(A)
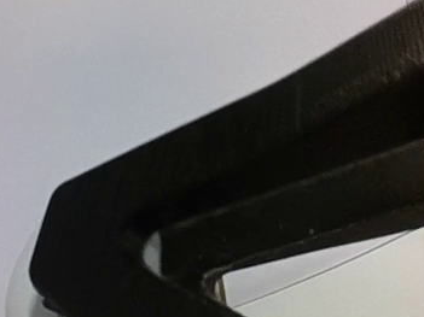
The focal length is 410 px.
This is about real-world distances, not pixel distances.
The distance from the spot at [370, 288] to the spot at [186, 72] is 46.1 cm.
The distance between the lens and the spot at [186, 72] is 59.4 cm.
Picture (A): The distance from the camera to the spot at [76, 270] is 4.3 cm.
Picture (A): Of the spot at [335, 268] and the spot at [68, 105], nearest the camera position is the spot at [68, 105].
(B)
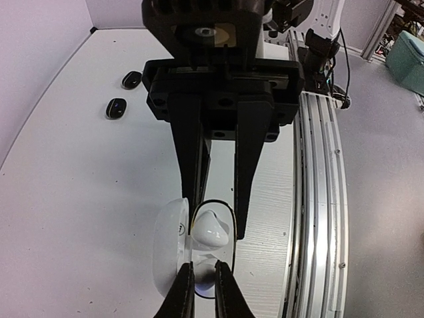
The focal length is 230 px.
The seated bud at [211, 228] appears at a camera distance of 10.5 cm.
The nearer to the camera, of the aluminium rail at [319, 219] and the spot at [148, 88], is the spot at [148, 88].
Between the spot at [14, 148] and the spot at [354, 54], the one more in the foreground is the spot at [14, 148].
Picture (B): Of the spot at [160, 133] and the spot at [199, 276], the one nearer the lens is the spot at [199, 276].
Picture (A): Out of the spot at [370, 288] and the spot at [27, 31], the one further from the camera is the spot at [370, 288].
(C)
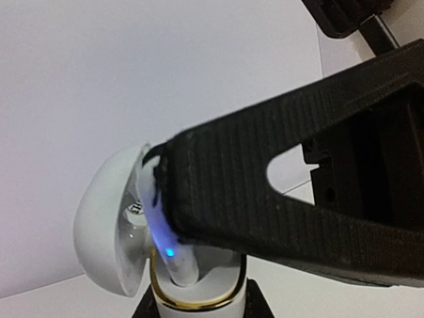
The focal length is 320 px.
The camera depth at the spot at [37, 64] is 50.1 cm.
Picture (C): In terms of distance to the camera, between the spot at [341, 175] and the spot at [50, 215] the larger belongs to the spot at [50, 215].
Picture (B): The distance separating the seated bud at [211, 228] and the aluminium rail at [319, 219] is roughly 36.1 cm.
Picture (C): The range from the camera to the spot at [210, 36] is 69.3 cm.
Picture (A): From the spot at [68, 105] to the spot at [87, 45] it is 8.6 cm.
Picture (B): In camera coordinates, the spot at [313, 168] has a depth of 44.4 cm.
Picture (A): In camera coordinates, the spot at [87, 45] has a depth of 52.5 cm.
